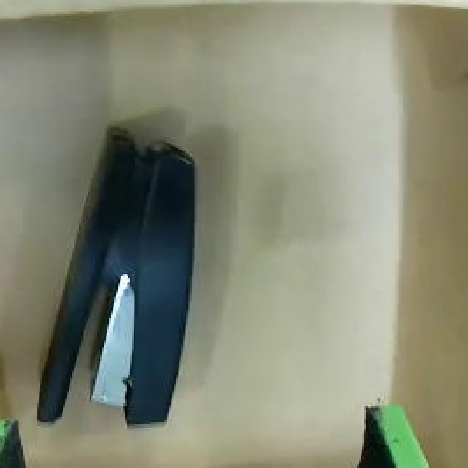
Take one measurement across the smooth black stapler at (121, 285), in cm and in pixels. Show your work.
Actual size ≈ 4.6 cm
Edge pixels: (67, 272), (187, 301)
Size in the image = √((187 − 67)² + (301 − 272)²) = 123 px
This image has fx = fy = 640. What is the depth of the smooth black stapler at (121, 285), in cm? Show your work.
Depth = focal length × actual size / size in the image = 640 × 4.6 / 123 = 23.9 cm
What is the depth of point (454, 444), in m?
0.227
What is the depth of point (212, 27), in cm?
23.9
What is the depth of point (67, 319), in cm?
23.8
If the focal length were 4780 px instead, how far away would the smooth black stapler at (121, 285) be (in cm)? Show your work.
Depth = focal length × actual size / size in the image = 4780 × 4.6 / 123 = 178.8 cm
